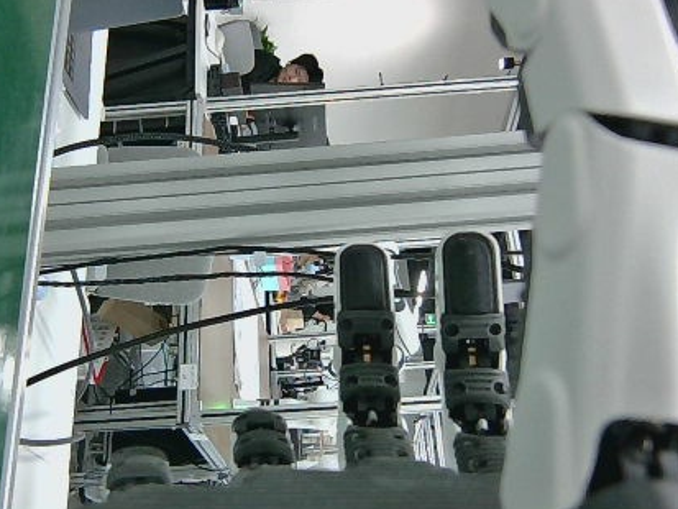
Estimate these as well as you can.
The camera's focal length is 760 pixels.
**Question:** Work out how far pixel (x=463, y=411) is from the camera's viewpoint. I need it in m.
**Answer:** 0.22 meters

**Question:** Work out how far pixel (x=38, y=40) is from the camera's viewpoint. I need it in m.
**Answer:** 0.35 meters

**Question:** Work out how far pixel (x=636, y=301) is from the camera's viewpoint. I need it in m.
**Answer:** 0.07 meters

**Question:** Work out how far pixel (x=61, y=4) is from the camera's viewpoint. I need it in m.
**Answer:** 0.40 meters

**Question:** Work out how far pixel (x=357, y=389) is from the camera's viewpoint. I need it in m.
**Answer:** 0.23 meters

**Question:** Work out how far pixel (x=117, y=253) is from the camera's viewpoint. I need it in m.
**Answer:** 0.47 meters

